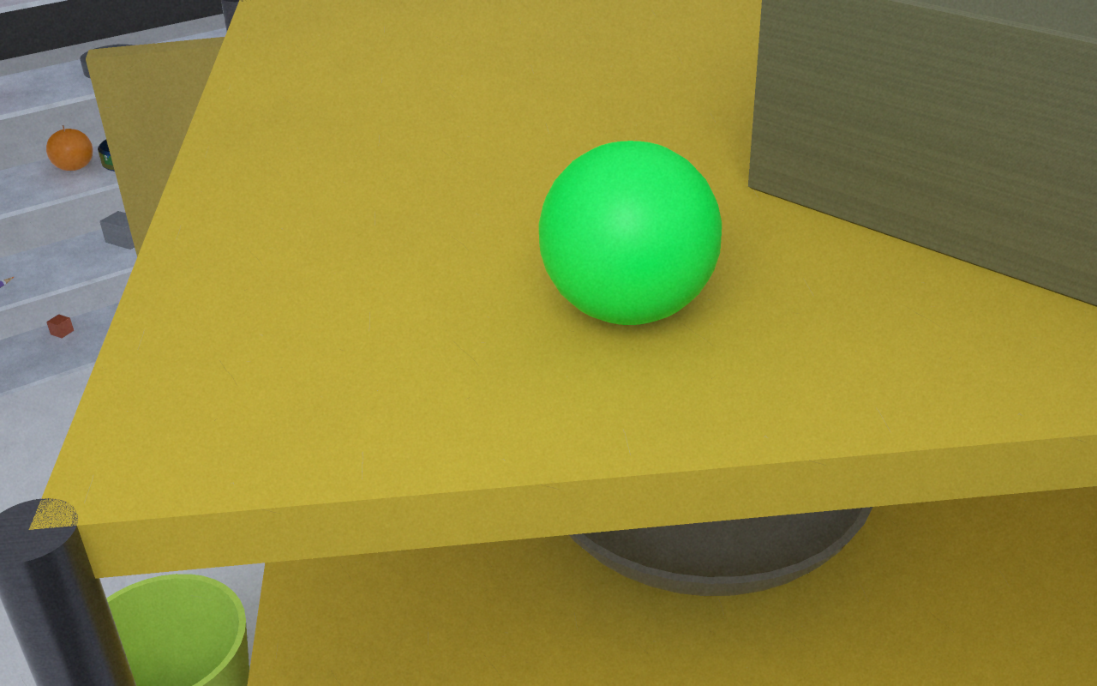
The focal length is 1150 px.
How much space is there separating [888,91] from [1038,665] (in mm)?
210

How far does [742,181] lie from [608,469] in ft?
0.418

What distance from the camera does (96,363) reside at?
250 millimetres

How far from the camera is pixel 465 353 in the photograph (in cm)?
24.9

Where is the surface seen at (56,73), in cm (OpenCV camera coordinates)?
(-79.2, -43.3, 184.8)

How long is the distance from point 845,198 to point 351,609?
224mm

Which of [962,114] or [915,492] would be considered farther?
[962,114]

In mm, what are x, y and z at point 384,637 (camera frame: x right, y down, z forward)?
(-56, 100, 392)

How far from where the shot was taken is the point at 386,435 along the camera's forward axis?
22.6 cm

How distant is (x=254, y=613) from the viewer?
63.5 centimetres

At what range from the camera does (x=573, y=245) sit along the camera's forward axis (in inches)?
9.27

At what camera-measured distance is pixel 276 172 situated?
328 millimetres

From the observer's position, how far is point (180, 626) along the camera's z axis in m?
0.541

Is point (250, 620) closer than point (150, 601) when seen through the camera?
No

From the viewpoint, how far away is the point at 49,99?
1.756m

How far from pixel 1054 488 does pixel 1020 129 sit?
0.079m

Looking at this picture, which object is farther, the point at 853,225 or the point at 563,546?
the point at 563,546
